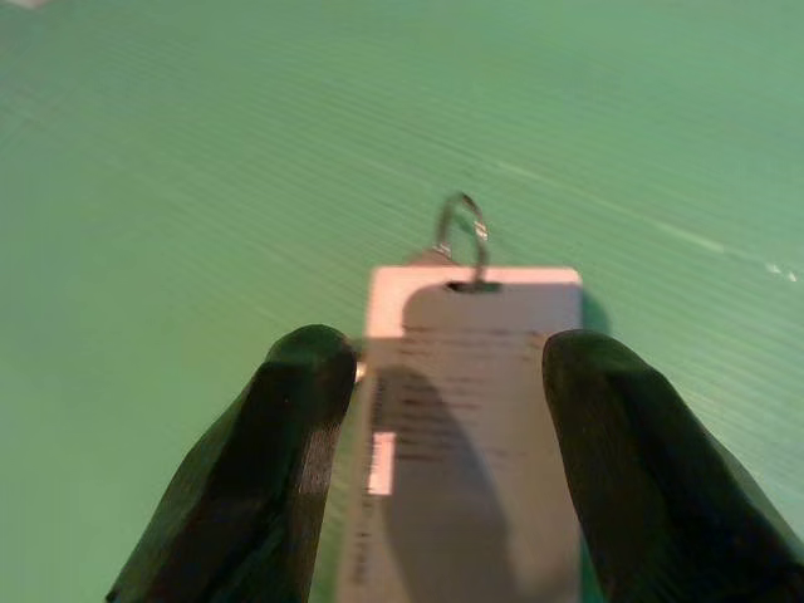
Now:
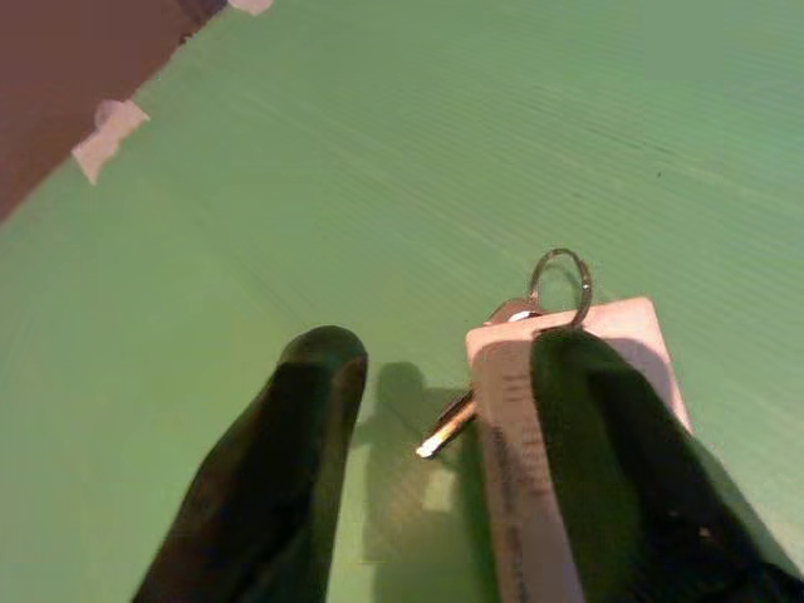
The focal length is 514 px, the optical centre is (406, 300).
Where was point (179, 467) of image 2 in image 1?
out of view
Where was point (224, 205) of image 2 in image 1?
[8, 239]
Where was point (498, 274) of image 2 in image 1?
[301, 299]
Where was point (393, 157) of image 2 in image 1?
[194, 175]
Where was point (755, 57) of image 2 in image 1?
[542, 57]
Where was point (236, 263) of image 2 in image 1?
[22, 306]
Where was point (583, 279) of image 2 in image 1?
moved
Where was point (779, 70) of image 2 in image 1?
[563, 72]
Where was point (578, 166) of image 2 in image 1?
[381, 176]
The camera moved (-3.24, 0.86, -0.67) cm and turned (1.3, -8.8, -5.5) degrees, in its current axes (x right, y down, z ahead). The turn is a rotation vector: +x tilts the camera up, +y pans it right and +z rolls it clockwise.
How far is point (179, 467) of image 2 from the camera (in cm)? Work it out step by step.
Same point in image 1: out of view, so can't triangulate
Depth by eye ≈ 15.3 cm
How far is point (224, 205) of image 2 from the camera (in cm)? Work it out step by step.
Same point in image 1: (8, 239)
Lens distortion: small
With the camera's turn undone = (8, 239) rotated by (-1.3, 8.8, 5.5) degrees = (129, 225)
Shift in x = 129 - 224 = -95 px
Pixels from centre = 129 - 406 = -277 px
Depth = (focal length × move right - pixels from centre × move ahead) / shift = (514 × (-3.24) - (-277) × (-0.67)) / (-95) = (-1665.36 - 185.59) / (-95) = -1850.95 / (-95) = 19.5 cm
